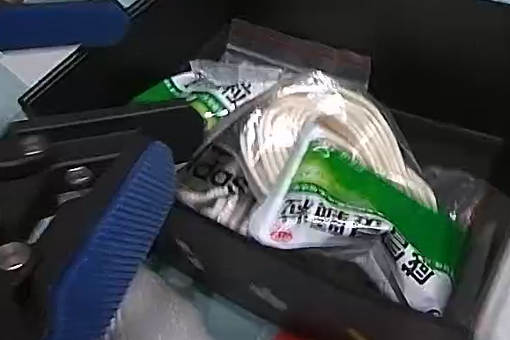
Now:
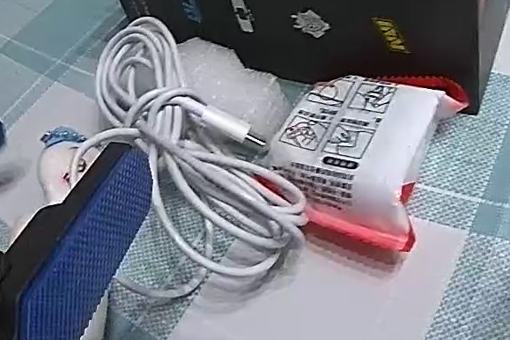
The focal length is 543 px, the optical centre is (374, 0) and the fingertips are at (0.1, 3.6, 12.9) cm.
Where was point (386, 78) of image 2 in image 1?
out of view
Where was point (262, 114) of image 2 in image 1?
out of view
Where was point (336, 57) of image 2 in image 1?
[299, 320]
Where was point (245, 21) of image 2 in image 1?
[195, 261]
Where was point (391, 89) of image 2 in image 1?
out of view
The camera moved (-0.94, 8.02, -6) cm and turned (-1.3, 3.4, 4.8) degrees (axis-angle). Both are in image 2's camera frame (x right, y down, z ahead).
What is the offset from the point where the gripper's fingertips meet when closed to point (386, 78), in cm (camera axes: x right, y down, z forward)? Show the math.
Same point in image 1: out of view, so can't triangulate
Depth ≈ 20.5 cm
Right of the camera = (x − centre x) × depth ÷ focal length = (386 − 374) × 20.5 ÷ 543 = 0.5 cm
Down from the camera = (y − centre y) × depth ÷ focal length = (78 − 0) × 20.5 ÷ 543 = 2.9 cm
Offset = (right, down, depth) − fingertips = (0.5, 2.9, 20.5) − (0.1, 3.6, 12.9) = (0.4, -0.7, 7.6) cm
Between the fingers? no
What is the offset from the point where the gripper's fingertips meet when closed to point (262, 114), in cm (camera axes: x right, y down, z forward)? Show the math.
Same point in image 1: out of view, so can't triangulate
Depth ≈ 18.8 cm
Right of the camera ≈ -4.0 cm
Down from the camera ≈ 4.1 cm
Offset = (right, down, depth) − fingertips = (-4.0, 4.1, 18.8) − (0.1, 3.6, 12.9) = (-4.1, 0.5, 5.9) cm
Between the fingers? no
